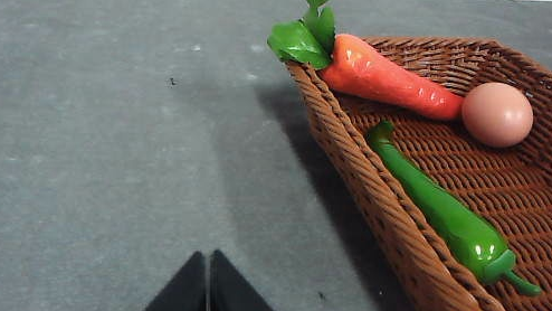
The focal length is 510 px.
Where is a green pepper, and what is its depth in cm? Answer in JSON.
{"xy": [474, 242], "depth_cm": 24.7}
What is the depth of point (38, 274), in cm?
26.8
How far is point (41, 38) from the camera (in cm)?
53.7
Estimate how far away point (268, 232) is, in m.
0.306
